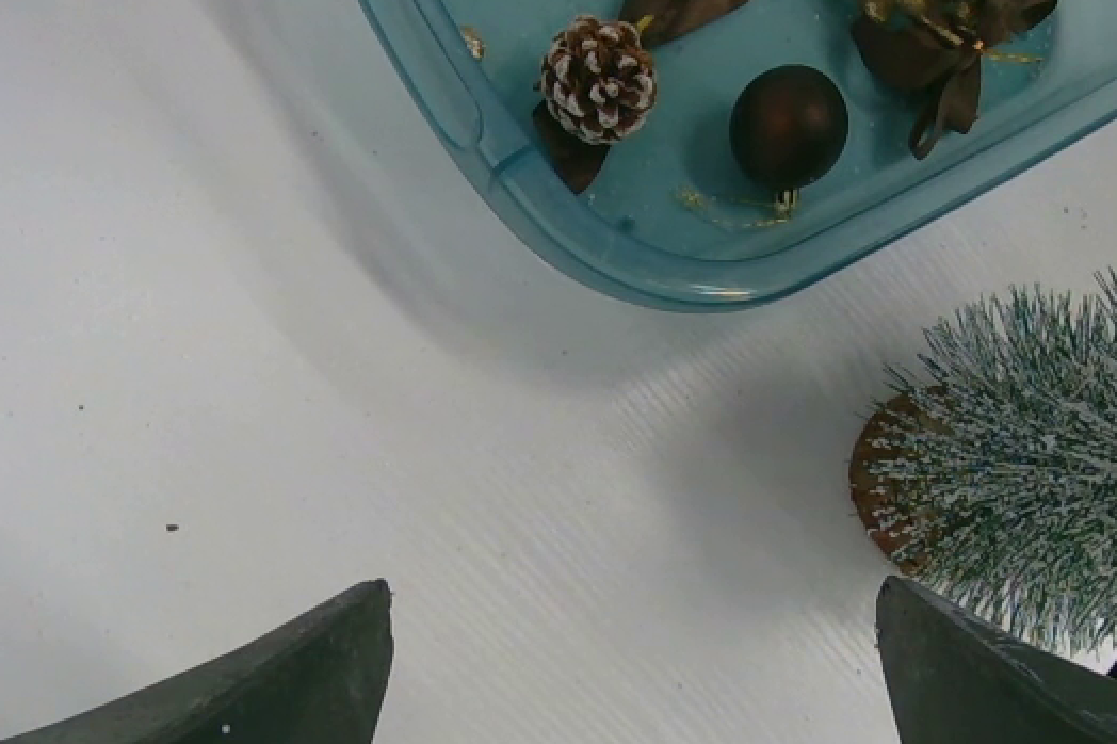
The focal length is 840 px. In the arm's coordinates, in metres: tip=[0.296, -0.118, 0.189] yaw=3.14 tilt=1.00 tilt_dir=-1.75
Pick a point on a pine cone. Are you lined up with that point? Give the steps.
Pine cone: pixel (600, 88)
Spot straight below the gripper: (517, 589)
Offset right in the image ≈ 0.024 m
Offset up in the image ≈ 0.182 m
Image right, in the arm's axes = (cos(yaw), sin(yaw)) = (cos(3.14), sin(3.14)) = (-1.000, 0.002)
Image up, in the arm's axes = (-sin(yaw), cos(yaw)) = (-0.002, -1.000)
Move = offset right × image right + offset up × image up = 0.024 × (-1.000, 0.002) + 0.182 × (-0.002, -1.000) = (-0.024, -0.182) m
Target = tip + move = (0.296, -0.118) + (-0.024, -0.182) = (0.272, -0.300) m
Length of the move = √((-0.024)² + (-0.182)²) = 0.184 m
Lined up (within 0.02 m)? 0.184 ≥ 0.02, so no
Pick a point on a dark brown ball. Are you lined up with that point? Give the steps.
Dark brown ball: pixel (789, 120)
Spot straight below the gripper: (517, 589)
Offset right in the image ≈ 0.099 m
Offset up in the image ≈ 0.180 m
Image right, in the arm's axes = (cos(yaw), sin(yaw)) = (cos(3.14), sin(3.14)) = (-1.000, 0.002)
Image up, in the arm's axes = (-sin(yaw), cos(yaw)) = (-0.002, -1.000)
Move = offset right × image right + offset up × image up = 0.099 × (-1.000, 0.002) + 0.180 × (-0.002, -1.000) = (-0.099, -0.180) m
Target = tip + move = (0.296, -0.118) + (-0.099, -0.180) = (0.197, -0.298) m
Length of the move = √((-0.099)² + (-0.180)²) = 0.205 m
Lined up (within 0.02 m)? 0.205 ≥ 0.02, so no
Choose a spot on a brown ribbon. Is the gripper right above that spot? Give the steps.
Brown ribbon: pixel (917, 60)
Spot straight below the gripper: (517, 589)
Offset right in the image ≈ 0.169 m
Offset up in the image ≈ 0.227 m
Image right, in the arm's axes = (cos(yaw), sin(yaw)) = (cos(3.14), sin(3.14)) = (-1.000, 0.002)
Image up, in the arm's axes = (-sin(yaw), cos(yaw)) = (-0.002, -1.000)
Move = offset right × image right + offset up × image up = 0.169 × (-1.000, 0.002) + 0.227 × (-0.002, -1.000) = (-0.169, -0.227) m
Target = tip + move = (0.296, -0.118) + (-0.169, -0.227) = (0.127, -0.345) m
Length of the move = √((-0.169)² + (-0.227)²) = 0.283 m
Lined up (within 0.02 m)? 0.283 ≥ 0.02, so no
